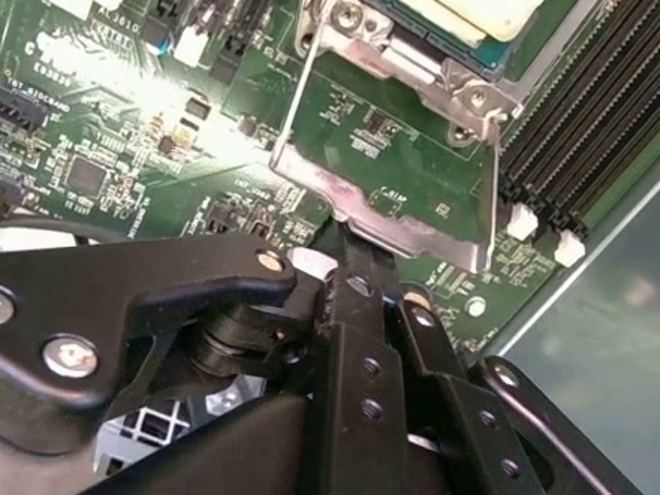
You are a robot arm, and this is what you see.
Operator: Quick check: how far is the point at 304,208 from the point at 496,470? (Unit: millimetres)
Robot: about 136 millimetres
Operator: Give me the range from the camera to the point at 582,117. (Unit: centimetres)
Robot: about 19.1 centimetres
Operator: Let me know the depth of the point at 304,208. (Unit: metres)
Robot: about 0.206 metres
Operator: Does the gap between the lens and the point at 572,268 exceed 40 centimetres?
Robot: no
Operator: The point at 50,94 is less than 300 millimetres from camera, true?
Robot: yes
